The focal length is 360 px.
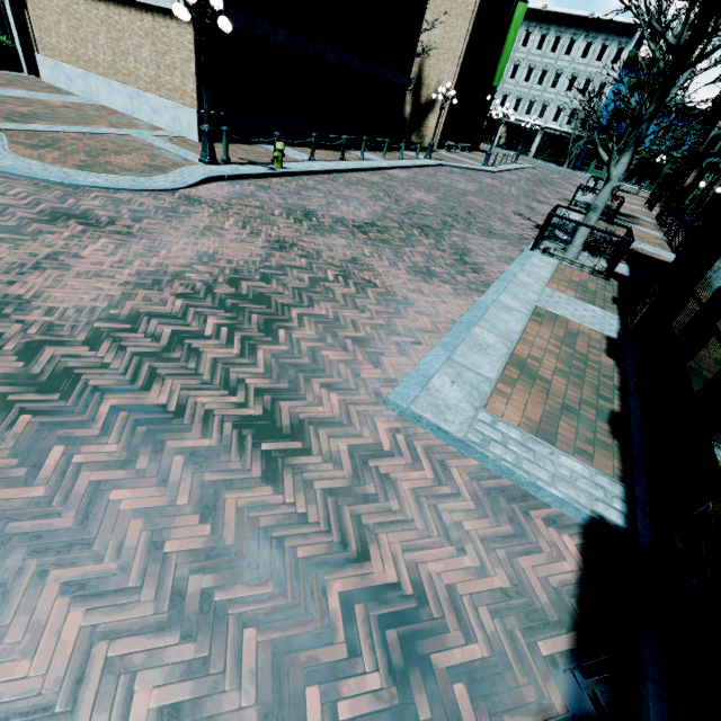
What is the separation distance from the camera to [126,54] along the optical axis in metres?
12.0

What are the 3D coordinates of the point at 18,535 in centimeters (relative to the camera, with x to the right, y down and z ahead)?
(-215, 110, 227)

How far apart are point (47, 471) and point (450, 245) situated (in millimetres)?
8774

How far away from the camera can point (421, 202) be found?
40.7 ft

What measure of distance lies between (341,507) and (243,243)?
5264 mm

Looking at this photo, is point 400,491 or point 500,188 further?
point 500,188

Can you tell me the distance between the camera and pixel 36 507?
242 cm

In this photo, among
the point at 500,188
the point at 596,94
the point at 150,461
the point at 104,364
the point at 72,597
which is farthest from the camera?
the point at 596,94

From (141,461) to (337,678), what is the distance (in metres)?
2.04

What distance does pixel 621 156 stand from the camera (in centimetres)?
872

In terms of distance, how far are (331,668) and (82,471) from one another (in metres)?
2.20

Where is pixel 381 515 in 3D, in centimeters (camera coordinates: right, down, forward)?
(17, 124, 290)

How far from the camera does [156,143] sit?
34.1ft

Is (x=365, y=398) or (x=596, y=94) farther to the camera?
(x=596, y=94)

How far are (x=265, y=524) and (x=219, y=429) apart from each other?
993 millimetres

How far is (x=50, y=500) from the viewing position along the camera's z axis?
2.47 meters

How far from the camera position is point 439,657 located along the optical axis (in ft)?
7.31

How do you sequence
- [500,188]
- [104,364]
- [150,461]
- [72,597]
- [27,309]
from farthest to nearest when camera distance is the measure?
[500,188] → [27,309] → [104,364] → [150,461] → [72,597]

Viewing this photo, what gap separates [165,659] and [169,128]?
591 inches

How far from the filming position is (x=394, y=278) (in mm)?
6703

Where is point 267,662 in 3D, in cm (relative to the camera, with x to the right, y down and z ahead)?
(-53, 171, 204)

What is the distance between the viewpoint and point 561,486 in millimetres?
3355

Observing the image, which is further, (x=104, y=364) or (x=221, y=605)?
(x=104, y=364)
